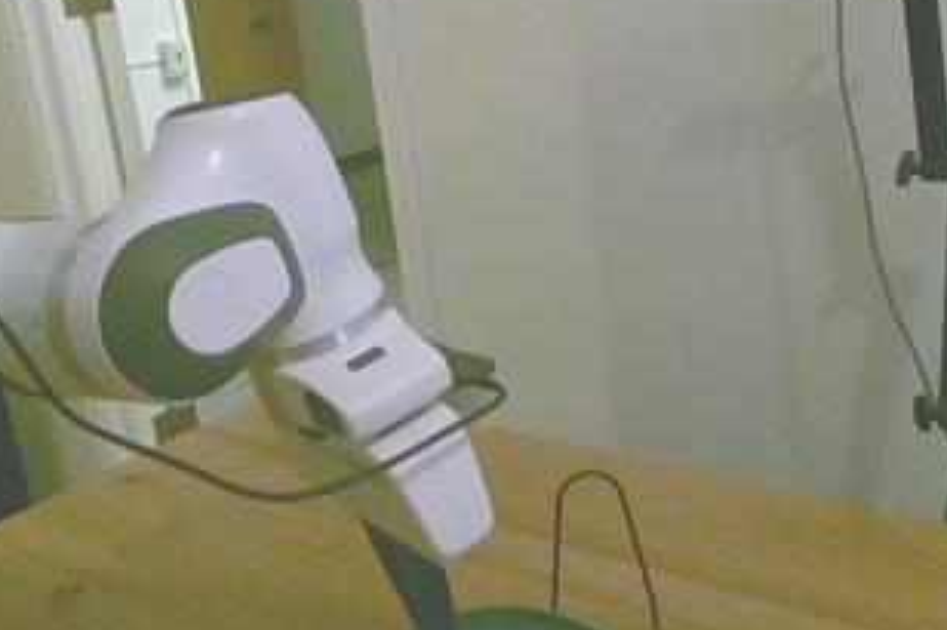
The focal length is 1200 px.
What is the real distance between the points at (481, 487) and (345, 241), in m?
0.147
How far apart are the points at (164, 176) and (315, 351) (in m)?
0.121
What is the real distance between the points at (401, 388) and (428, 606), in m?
0.178
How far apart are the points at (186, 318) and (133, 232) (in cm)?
4.8
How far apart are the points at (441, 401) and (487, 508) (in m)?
0.060
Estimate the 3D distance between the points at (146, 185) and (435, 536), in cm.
22.7
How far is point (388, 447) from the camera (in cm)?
60.2
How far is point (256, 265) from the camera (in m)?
0.574
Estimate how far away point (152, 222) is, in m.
0.561
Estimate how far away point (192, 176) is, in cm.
58.3
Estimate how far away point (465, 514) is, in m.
0.613
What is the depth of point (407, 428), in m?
0.610
